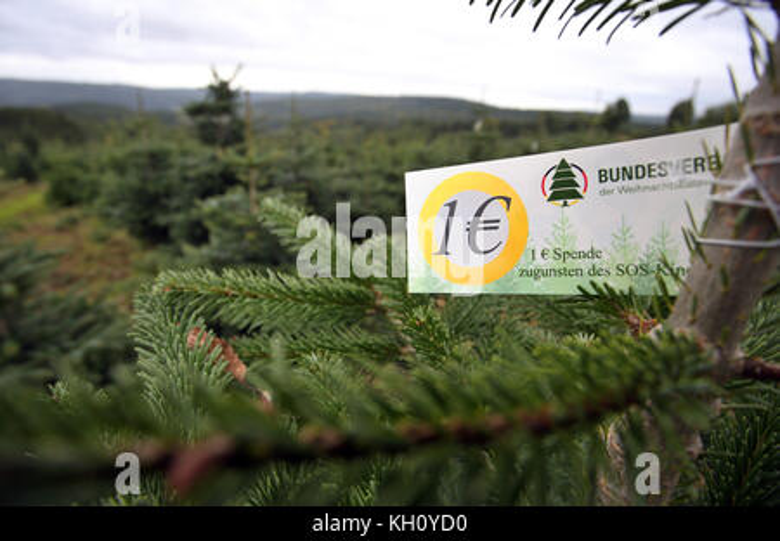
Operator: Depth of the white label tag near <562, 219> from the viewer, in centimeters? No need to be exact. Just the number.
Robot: 21
